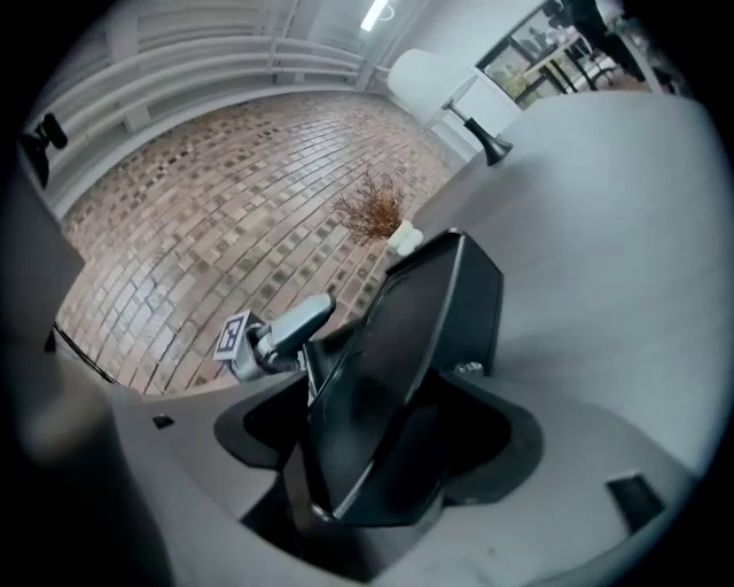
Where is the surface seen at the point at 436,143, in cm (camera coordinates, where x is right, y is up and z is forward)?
(102.9, 220.9, 202.7)

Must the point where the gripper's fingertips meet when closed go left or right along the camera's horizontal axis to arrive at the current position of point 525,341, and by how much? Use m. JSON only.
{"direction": "right", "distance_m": 0.135}

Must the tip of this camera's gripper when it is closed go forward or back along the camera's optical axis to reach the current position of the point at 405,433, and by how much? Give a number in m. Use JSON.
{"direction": "back", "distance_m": 0.033}

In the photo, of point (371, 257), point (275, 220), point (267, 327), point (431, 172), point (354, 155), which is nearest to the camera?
point (267, 327)

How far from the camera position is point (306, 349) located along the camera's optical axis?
216mm

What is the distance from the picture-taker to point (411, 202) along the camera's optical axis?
109.6cm

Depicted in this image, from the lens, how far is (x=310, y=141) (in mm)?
872

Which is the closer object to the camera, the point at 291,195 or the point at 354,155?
the point at 291,195

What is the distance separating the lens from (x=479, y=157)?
490 mm

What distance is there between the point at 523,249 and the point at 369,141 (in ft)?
5.154

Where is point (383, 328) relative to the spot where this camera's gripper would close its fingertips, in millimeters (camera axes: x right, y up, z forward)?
(23, 15, 66)

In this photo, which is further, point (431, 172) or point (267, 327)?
point (431, 172)

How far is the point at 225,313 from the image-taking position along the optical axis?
1.517 ft

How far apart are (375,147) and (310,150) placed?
0.616 metres

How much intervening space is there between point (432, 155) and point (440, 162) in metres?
0.131

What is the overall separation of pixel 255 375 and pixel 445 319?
191 millimetres

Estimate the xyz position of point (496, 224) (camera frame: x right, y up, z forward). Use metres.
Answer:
(0.203, 0.106, 0.226)

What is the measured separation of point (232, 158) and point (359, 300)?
0.967 meters

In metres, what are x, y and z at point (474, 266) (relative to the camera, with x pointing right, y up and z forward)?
(0.092, 0.021, 0.136)

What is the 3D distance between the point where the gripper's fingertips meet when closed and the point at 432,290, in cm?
9.1

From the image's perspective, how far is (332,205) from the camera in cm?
78.0

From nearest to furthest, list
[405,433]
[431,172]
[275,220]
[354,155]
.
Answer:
[405,433]
[275,220]
[354,155]
[431,172]

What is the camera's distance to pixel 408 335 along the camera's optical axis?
0.402 feet

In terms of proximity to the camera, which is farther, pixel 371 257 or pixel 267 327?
pixel 371 257

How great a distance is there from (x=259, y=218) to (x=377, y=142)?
4.177 ft

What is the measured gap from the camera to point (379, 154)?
114.9cm

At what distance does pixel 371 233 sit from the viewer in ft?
1.608
